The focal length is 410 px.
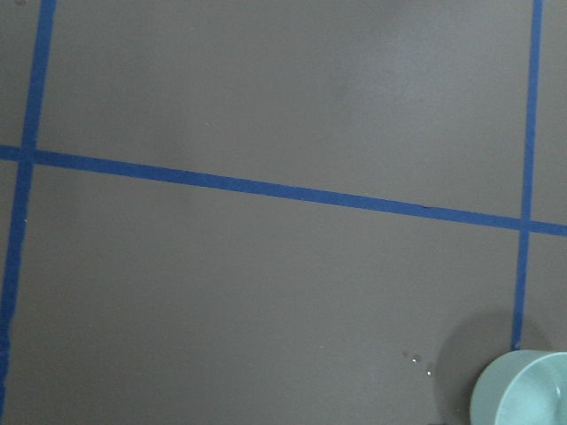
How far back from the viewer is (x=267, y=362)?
31.7 cm

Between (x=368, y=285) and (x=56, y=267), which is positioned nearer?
(x=56, y=267)

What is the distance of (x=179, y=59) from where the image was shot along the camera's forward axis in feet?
1.013

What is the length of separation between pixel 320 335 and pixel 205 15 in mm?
263

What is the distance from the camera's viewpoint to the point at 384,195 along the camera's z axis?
1.104 feet

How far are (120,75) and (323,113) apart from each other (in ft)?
0.509

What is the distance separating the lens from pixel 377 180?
33.5 cm

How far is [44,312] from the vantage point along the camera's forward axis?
29.0 centimetres

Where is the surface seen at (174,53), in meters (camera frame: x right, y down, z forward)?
(-0.082, -0.121, 0.308)

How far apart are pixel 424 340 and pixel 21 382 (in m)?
0.306

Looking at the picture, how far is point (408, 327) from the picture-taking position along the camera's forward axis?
0.338 metres

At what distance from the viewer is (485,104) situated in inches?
13.91

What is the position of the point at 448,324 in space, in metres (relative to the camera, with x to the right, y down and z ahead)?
(0.138, 0.092, 0.344)

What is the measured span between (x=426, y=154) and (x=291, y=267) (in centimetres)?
14.8

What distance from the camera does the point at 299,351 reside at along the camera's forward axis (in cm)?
32.2

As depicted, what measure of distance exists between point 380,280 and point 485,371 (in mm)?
113

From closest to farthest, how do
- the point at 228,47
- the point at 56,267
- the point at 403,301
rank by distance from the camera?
the point at 56,267 → the point at 228,47 → the point at 403,301

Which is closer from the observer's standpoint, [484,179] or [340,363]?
[340,363]

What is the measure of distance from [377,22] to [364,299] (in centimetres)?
22.7

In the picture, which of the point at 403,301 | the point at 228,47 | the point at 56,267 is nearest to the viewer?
the point at 56,267

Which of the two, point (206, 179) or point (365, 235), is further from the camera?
point (365, 235)

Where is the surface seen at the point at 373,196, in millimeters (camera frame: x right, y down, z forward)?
(73, -15, 335)

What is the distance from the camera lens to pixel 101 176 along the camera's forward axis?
0.298 metres
